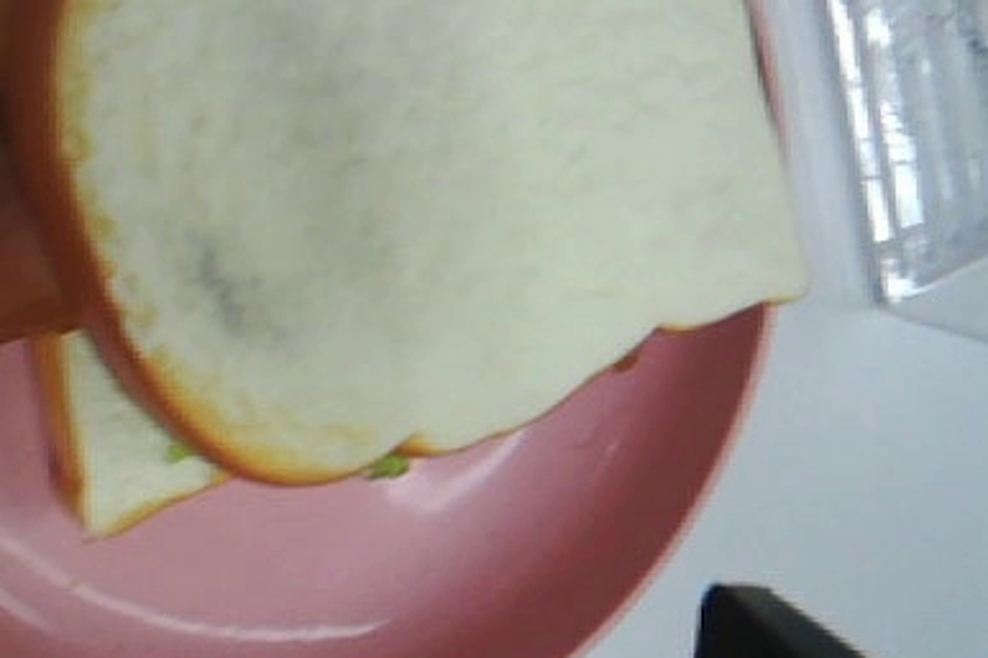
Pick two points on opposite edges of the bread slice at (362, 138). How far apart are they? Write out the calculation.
Physical size ≈ 12.4 cm
Opposite edges: (42, 214), (750, 47)
Apparent size = √((750 - 42)² + (214 - 47)²) = 727 px
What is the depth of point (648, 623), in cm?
31.6
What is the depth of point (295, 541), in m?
0.261
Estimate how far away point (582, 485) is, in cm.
28.4
